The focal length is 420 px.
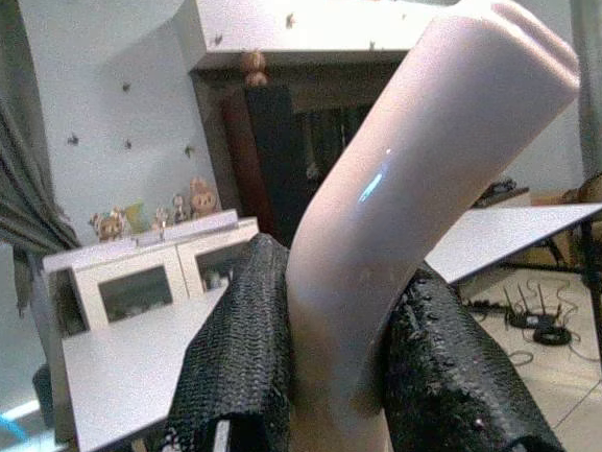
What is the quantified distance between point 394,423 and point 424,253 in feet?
0.091

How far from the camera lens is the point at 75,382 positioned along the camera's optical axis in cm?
80.1

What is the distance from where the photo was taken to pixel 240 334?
0.060 metres

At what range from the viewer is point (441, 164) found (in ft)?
0.217

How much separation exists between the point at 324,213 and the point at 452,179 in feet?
0.069

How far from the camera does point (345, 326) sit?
71mm

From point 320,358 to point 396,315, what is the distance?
1.5 cm

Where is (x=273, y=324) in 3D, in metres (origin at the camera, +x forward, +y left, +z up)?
(0.063, 0.004, -0.015)

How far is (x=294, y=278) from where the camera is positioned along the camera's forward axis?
0.071m

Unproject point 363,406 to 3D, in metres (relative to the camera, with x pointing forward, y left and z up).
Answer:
(0.075, -0.011, -0.032)

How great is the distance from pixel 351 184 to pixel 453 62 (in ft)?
0.077

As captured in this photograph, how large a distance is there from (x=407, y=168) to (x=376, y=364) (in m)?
0.034

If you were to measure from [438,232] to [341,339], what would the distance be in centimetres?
2.5

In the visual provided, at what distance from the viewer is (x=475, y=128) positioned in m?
0.065

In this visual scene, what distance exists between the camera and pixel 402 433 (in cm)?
6.2

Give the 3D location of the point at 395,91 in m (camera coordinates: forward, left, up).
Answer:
(0.068, -0.015, 0.022)

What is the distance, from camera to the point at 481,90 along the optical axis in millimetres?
63

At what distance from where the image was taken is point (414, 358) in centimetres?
6.1
